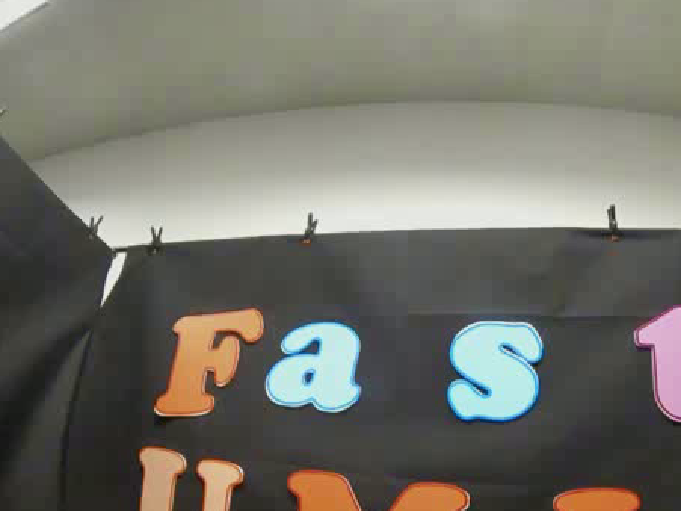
<question>What's the depth of the point at (x=194, y=508) in this frame?
Options: 0.83 metres | 0.37 metres | 0.24 metres | 0.55 metres</question>
<answer>0.83 metres</answer>
<question>distance from camera to the point at (x=444, y=159)?
Options: 2.18 metres | 10.35 metres | 22.57 metres | 4.75 metres</question>
<answer>2.18 metres</answer>
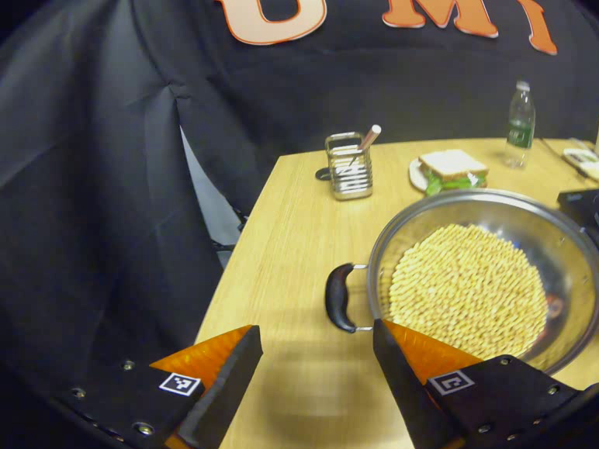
<question>What's the depth of the point at (x=359, y=371) in this frame?
Options: 0.17 metres | 0.31 metres</question>
<answer>0.17 metres</answer>
<question>distance from camera to the point at (x=245, y=271)?
Options: 0.62 metres | 0.30 metres</question>
<answer>0.30 metres</answer>
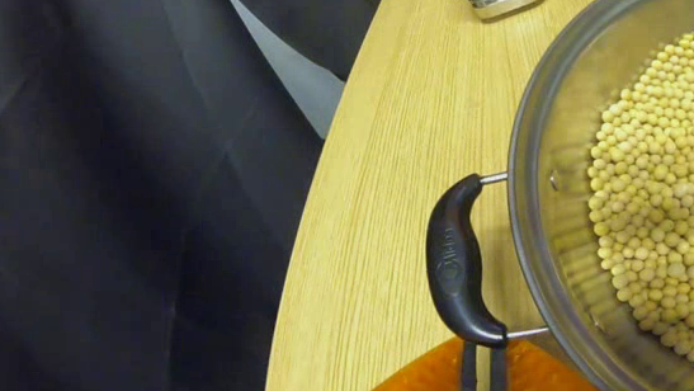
<question>What's the depth of the point at (x=204, y=42) in this frame?
Options: 0.57 metres | 1.23 metres</question>
<answer>0.57 metres</answer>
<question>distance from camera to the point at (x=355, y=123)?
Options: 0.52 metres | 0.20 metres | 0.32 metres | 0.84 metres</question>
<answer>0.32 metres</answer>
